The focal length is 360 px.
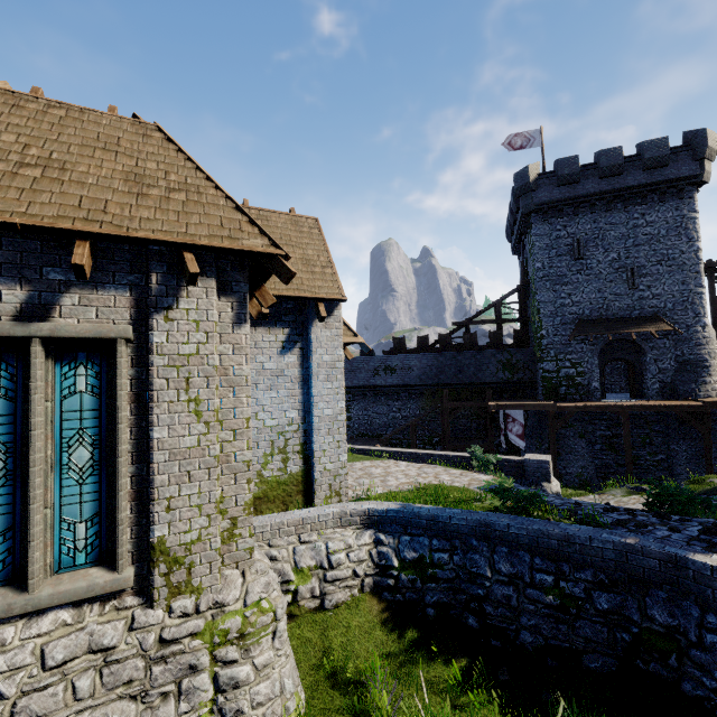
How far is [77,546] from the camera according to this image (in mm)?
5332

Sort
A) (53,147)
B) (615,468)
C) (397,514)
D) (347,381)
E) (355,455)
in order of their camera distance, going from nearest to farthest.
(53,147), (397,514), (355,455), (615,468), (347,381)

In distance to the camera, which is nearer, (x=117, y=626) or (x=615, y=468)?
(x=117, y=626)

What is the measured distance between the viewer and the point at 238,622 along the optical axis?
18.8 feet

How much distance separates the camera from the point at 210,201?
21.4 feet

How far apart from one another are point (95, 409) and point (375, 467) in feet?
35.9

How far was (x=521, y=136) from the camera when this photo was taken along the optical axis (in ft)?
91.9

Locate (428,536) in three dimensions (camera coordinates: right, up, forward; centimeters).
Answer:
(155, -393, 793)

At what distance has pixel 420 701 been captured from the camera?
6219 mm

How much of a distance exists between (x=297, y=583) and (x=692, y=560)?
22.6 ft

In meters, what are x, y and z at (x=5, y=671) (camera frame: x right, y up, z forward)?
(-4.44, -3.93, 4.50)

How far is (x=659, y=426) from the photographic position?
23203mm

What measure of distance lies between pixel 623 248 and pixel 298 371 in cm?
2592

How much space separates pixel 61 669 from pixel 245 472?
129 inches

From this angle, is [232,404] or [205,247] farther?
[232,404]

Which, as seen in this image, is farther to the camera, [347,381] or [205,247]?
[347,381]

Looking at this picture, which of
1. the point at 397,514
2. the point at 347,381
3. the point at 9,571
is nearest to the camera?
the point at 9,571

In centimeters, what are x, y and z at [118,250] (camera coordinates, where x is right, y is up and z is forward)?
(-380, 171, 568)

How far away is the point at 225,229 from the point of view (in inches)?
244

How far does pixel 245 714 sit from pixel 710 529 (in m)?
9.90

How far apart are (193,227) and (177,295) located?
1152 millimetres

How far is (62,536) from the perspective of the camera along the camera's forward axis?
5262 mm

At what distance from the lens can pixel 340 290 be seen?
10211 mm
